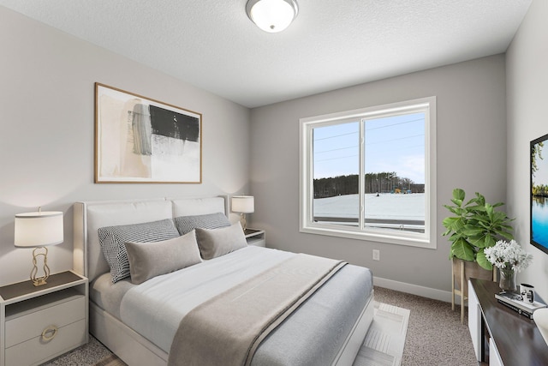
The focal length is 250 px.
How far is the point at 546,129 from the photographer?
1.59 meters

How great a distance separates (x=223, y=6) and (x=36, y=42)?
5.19 feet

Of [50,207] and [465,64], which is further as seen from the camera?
[465,64]

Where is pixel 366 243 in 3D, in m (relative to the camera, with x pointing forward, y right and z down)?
(3.26, 1.22, 0.80)

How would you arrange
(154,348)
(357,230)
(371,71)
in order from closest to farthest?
(154,348) → (371,71) → (357,230)

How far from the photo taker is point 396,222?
10.4 feet

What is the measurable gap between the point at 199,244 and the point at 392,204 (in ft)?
7.93

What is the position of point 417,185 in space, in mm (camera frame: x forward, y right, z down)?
(3035, 1751, 31)

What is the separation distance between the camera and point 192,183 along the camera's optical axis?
3285 mm

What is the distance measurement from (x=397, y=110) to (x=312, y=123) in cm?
118

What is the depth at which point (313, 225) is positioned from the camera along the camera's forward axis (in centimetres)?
378

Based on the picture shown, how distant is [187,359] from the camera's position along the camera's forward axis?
1325mm

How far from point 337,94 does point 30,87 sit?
3.23 metres

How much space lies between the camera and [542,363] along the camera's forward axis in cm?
107

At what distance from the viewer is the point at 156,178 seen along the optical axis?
2.88m

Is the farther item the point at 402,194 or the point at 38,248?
the point at 402,194

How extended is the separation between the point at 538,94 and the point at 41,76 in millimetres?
3778

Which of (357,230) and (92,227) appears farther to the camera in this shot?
(357,230)

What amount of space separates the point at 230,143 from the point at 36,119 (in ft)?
7.45

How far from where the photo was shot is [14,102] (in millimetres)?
1924

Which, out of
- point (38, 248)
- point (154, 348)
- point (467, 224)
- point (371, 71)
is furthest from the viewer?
point (371, 71)

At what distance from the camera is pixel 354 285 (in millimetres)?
1937

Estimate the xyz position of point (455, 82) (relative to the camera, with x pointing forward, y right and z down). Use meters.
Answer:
(2.69, 1.97, -1.08)
